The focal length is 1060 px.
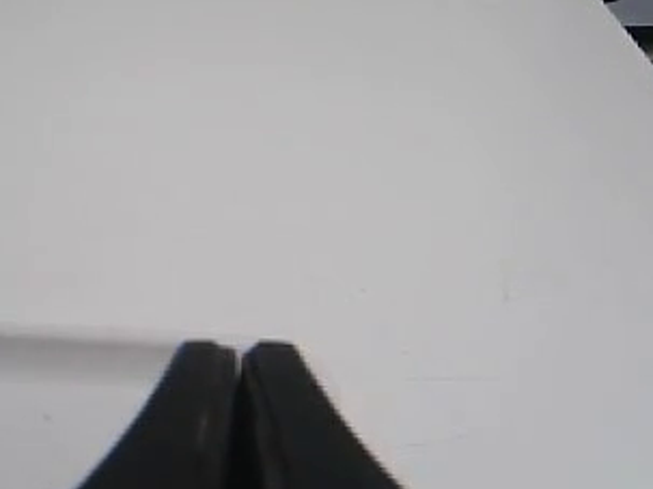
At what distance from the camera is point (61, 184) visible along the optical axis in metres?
0.47

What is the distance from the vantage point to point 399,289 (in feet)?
1.43

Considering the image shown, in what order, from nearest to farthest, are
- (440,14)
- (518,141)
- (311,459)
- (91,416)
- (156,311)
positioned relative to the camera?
(311,459), (91,416), (156,311), (518,141), (440,14)

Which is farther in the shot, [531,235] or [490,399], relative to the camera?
[531,235]

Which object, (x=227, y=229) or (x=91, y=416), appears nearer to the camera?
(x=91, y=416)

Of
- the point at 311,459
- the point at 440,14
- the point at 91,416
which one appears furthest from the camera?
the point at 440,14

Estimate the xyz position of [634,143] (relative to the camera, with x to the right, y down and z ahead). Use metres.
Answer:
(0.153, -0.051, 0.548)

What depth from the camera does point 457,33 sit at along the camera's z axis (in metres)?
0.64

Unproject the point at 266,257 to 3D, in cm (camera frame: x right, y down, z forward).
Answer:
(-2.5, 0.5, 44.4)

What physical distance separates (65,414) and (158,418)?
0.28 metres

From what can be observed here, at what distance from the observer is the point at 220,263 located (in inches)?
17.23

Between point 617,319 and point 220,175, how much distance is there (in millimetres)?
182

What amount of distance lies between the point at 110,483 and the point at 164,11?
57.9 cm

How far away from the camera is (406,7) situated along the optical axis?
66.2 centimetres

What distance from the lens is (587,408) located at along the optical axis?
1.284 ft

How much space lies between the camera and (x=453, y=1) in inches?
26.65

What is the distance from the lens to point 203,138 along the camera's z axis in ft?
1.69

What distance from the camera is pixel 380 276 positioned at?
441mm

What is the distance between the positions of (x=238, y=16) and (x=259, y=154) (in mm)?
160

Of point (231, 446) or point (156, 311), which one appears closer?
point (231, 446)

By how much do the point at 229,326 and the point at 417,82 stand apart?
22.8cm

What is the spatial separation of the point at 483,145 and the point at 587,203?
6.2 centimetres

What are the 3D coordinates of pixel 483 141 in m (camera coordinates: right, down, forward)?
(0.078, -0.052, 0.538)
